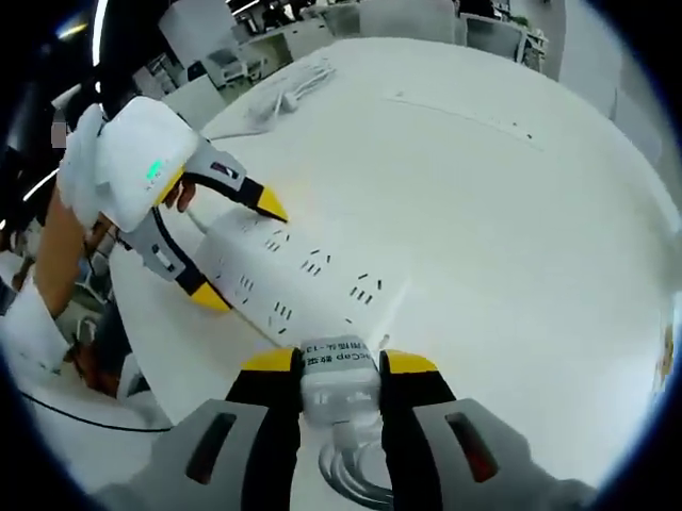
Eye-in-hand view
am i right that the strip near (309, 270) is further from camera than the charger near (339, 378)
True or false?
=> True.
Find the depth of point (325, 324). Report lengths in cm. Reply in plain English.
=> It's about 15.6 centimetres away.
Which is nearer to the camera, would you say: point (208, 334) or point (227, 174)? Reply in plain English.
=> Point (227, 174) is nearer.
